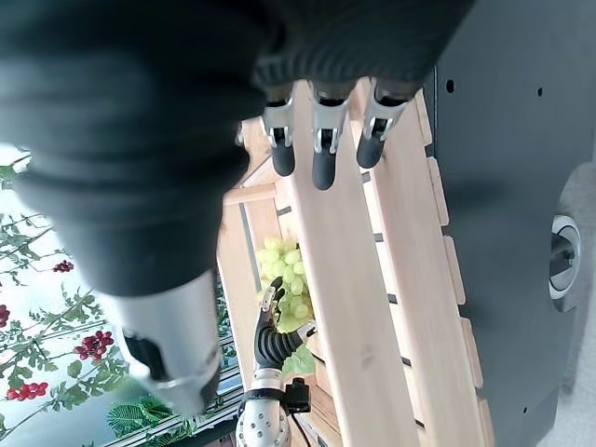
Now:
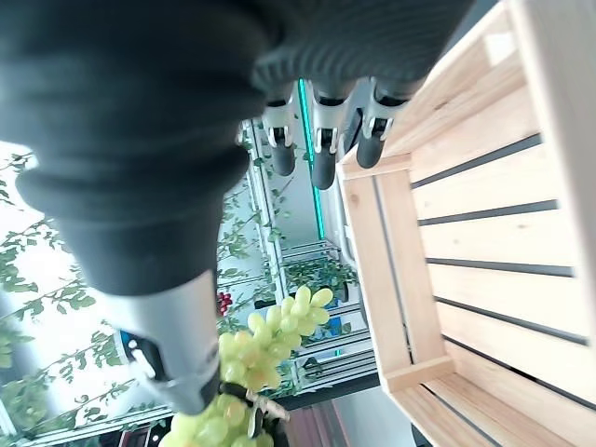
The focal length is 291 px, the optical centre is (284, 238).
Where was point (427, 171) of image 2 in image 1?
[287, 201]
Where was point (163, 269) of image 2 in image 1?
on the gripper
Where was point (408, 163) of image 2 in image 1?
[273, 192]
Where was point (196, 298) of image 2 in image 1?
on the gripper
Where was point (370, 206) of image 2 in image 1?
[238, 233]
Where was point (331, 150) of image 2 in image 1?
on the gripper
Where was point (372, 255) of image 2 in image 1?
[242, 281]
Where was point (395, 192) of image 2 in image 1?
[262, 219]
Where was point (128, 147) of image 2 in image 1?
on the gripper
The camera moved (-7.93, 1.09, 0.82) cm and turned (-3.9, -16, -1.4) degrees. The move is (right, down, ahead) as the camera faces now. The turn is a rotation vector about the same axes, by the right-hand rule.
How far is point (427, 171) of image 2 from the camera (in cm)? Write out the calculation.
Same point in image 1: (287, 201)
Lens distortion: small
Corrected for the turn = (287, 201) rotated by (3.9, 16, 1.4) degrees = (372, 180)
Shift in x = 372 - 427 = -55 px
Pixels from centre = 372 - 284 = 88 px
Depth = (focal length · move right - pixels from centre · move ahead) / shift = (291 · (-7.93) - 88 · 0.82) / (-55) = (-2307.63 - 72.16) / (-55) = -2379.79 / (-55) = 43.3 cm
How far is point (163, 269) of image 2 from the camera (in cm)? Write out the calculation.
Same point in image 1: it moves with the camera, so can't triangulate
Depth by eye ≈ 6.1 cm
